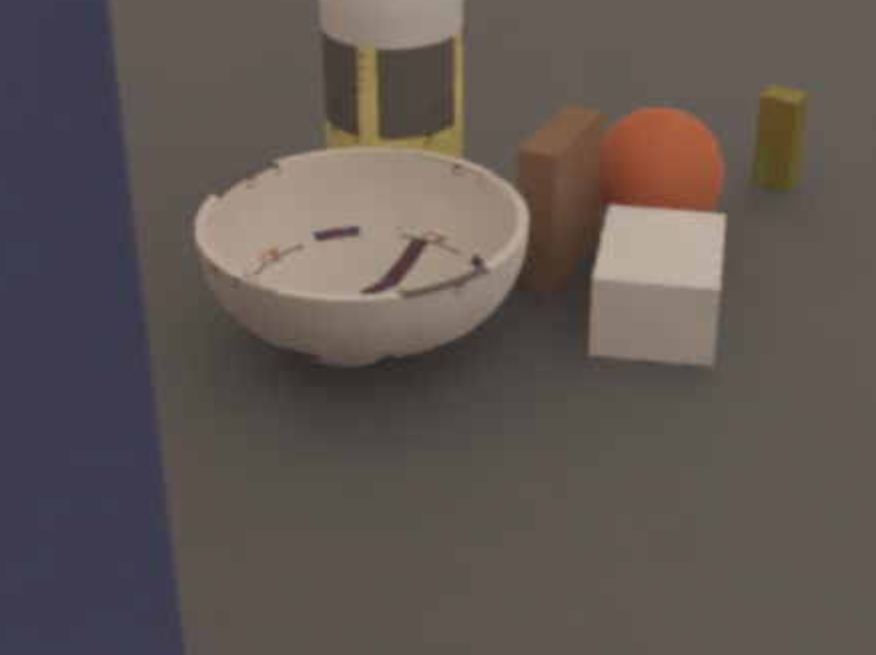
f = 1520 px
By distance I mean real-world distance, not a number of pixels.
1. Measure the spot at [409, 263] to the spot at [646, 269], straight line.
about 12.6 cm
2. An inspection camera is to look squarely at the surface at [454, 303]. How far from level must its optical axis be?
about 8 degrees
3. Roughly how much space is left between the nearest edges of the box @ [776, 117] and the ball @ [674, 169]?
about 4.7 cm
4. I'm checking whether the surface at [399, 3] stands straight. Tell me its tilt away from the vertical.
about 29 degrees
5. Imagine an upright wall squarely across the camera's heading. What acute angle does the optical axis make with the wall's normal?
about 32 degrees
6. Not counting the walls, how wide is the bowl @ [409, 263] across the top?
about 13.7 cm
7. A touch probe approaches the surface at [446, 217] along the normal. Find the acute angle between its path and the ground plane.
about 29 degrees
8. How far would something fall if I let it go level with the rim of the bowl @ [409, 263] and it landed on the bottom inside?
about 5.4 cm
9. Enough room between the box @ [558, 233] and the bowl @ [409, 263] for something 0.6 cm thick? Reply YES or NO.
NO
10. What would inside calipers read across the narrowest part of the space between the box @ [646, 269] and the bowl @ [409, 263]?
about 3.2 cm
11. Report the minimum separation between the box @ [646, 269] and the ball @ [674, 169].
about 2.1 cm
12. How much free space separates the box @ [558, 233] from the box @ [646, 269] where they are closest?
about 1.6 cm
